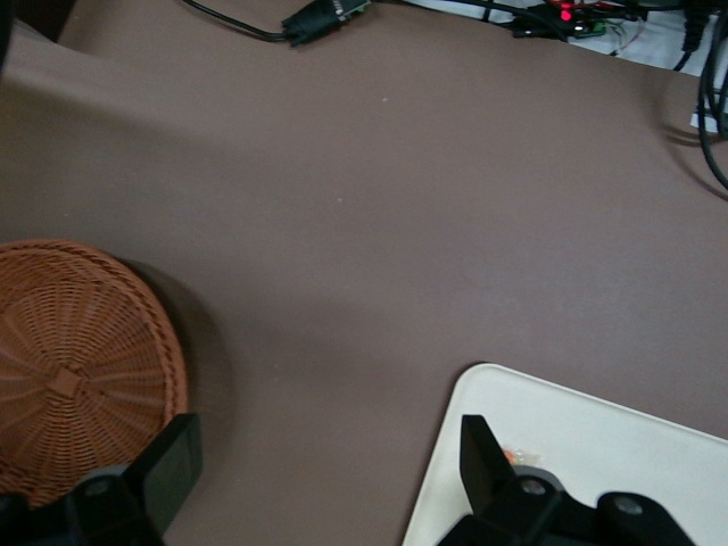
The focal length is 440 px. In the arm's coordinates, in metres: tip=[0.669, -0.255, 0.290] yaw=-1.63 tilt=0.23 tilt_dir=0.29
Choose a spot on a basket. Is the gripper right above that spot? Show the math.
Basket: pixel (94, 378)
Spot straight below the gripper: (376, 343)
Error right in the image: about -0.292 m
Error up in the image: about -0.032 m
Image right, in the arm's axes = (cos(yaw), sin(yaw)) = (cos(-1.63), sin(-1.63)) = (-0.059, -0.998)
Image up, in the arm's axes = (-sin(yaw), cos(yaw)) = (0.998, -0.059)
Move = error right * image right + error up * image up = -0.292 * (-0.059, -0.998) + (-0.032) * (0.998, -0.059) = (-0.015, 0.293) m
Target = tip + move = (0.669, -0.255) + (-0.015, 0.293) = (0.654, 0.038) m
Length of the move = sqrt((-0.015)^2 + 0.293^2) = 0.293 m
Lined up (within 0.02 m)? 0.293 >= 0.02, so no
